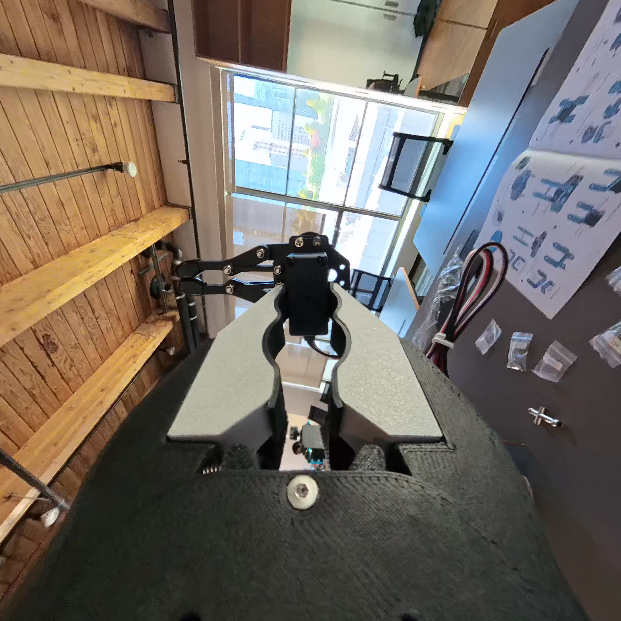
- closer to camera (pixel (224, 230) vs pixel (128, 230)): Pixel (128, 230)
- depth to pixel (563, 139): 0.43 meters
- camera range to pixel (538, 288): 0.43 meters
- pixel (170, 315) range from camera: 3.52 meters
